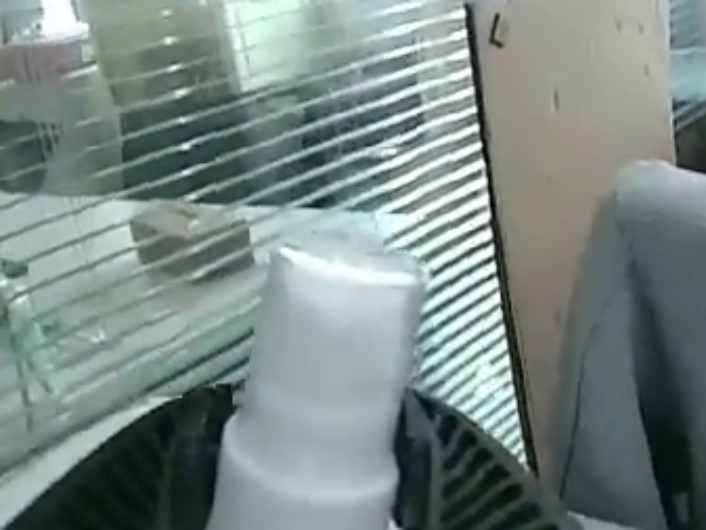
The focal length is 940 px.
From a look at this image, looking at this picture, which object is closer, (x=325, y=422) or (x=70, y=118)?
(x=325, y=422)

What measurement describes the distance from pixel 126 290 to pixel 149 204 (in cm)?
8.0

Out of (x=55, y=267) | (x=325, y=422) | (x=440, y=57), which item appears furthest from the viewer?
(x=440, y=57)

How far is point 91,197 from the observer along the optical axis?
2.648ft

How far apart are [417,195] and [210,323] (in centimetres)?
31.7

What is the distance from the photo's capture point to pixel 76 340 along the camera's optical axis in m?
0.801

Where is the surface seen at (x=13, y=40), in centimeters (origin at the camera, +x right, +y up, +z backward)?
(-27.2, 18.0, -75.8)

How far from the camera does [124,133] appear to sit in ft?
2.724

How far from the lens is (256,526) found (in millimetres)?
125

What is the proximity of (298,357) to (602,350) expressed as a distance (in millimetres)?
454

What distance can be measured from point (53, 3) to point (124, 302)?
258 millimetres

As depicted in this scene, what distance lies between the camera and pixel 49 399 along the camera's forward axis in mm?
784

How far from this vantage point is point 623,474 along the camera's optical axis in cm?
56.7

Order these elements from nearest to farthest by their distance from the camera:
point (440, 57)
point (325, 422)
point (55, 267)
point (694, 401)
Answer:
point (325, 422) → point (694, 401) → point (55, 267) → point (440, 57)

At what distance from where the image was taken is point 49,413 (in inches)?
30.87

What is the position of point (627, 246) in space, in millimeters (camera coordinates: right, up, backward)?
(156, 11, -542)

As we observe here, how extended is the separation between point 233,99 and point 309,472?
0.812 meters

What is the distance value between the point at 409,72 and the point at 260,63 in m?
0.208

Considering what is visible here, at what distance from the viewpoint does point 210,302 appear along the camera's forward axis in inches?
35.16

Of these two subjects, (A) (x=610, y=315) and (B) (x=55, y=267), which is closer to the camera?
(A) (x=610, y=315)

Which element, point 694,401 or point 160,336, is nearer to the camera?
point 694,401

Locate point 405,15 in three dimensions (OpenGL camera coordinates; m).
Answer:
(0.058, 0.278, -1.059)

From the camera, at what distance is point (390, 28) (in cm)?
104.4
